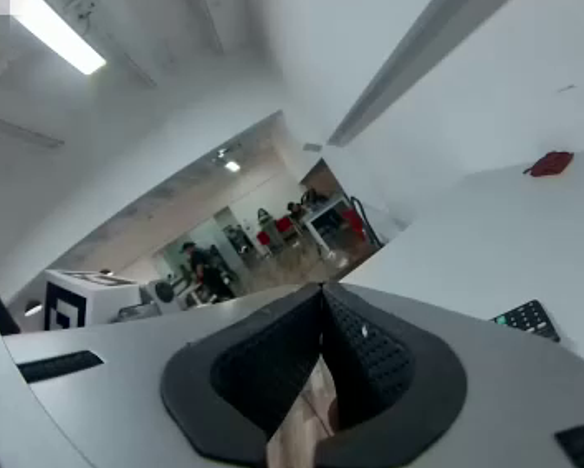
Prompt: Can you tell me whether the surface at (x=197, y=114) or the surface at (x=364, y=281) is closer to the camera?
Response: surface at (x=364, y=281)

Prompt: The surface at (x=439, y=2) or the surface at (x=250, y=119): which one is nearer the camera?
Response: surface at (x=439, y=2)

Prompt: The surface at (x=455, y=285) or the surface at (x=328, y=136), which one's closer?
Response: surface at (x=455, y=285)

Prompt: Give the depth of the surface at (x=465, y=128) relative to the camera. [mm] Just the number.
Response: 776

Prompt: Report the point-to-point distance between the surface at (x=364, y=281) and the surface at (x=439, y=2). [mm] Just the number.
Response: 925

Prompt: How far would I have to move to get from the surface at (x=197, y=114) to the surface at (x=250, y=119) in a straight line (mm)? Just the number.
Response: 468

